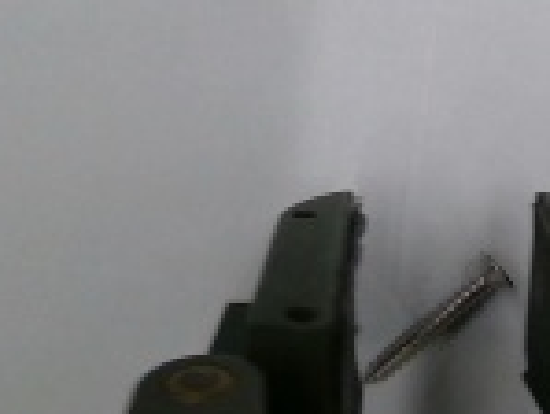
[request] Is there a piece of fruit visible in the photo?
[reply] No, there is not.
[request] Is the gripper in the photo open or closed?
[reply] It is open.
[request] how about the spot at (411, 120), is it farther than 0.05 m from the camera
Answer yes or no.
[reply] yes
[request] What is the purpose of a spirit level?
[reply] A spirit level is used to check whether a surface is perfectly horizontal or vertical.
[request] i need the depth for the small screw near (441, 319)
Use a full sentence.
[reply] Along the camera's viewing axis, the small screw near (441, 319) is 0.110 m out.
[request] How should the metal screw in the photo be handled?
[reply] It should be grasped firmly by its shank, with care taken to avoid the sharp tip.
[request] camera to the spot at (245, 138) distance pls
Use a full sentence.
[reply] The spot at (245, 138) lies at roughly 0.116 m from the camera.
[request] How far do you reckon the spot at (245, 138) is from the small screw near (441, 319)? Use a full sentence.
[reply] The segment joining the spot at (245, 138) and the small screw near (441, 319) has a length of 0.037 m.
